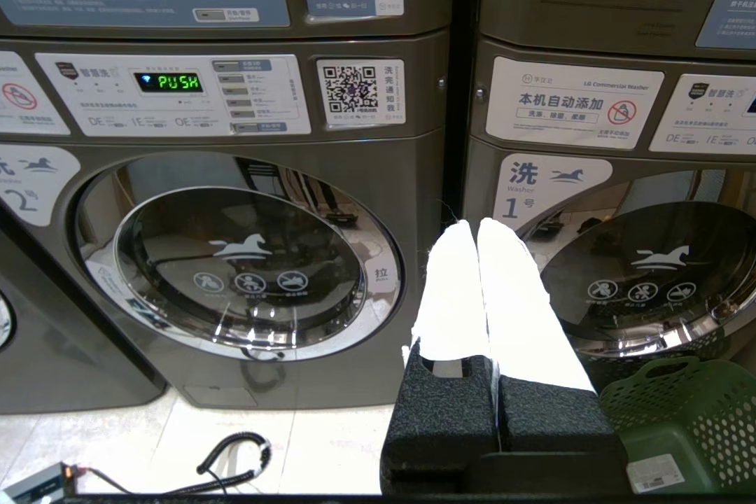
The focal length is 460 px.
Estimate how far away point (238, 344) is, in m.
0.941
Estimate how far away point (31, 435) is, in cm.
116.2
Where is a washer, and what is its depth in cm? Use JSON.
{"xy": [226, 173], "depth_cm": 63.4}
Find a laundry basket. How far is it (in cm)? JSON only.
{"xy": [711, 439], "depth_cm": 113.5}
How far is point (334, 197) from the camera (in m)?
0.678
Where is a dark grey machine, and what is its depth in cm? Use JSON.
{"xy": [67, 366], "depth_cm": 102.7}
